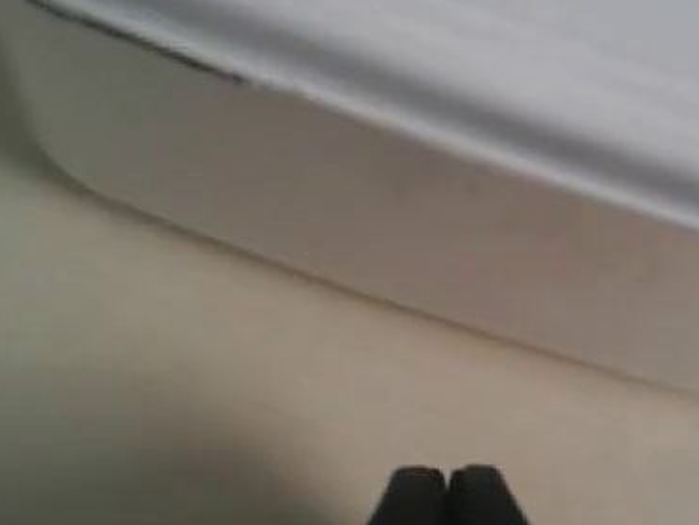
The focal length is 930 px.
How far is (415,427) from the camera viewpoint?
0.495ft

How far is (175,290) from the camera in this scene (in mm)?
155

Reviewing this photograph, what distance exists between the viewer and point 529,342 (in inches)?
6.13

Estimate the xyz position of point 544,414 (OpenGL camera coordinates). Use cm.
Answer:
(3.3, -2.6, -15.5)

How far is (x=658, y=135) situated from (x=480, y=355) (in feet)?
0.22

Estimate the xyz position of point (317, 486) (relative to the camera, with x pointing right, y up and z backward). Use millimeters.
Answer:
(-5, -34, -144)

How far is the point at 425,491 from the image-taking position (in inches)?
4.15

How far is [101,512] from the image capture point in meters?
0.14

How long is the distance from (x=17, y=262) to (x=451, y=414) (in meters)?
0.07

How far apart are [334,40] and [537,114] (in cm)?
2.2

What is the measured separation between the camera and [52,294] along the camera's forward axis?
15.2 cm

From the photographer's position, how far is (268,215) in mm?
141

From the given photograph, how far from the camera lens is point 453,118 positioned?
0.10 meters

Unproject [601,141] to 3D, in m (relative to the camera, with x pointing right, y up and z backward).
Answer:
(0.027, 0.013, -0.097)

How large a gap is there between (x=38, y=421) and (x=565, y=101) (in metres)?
0.09

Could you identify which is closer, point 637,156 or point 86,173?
point 637,156

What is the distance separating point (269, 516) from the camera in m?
0.14

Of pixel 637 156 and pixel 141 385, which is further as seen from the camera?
pixel 141 385

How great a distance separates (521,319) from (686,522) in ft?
0.15

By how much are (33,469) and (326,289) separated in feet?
0.17
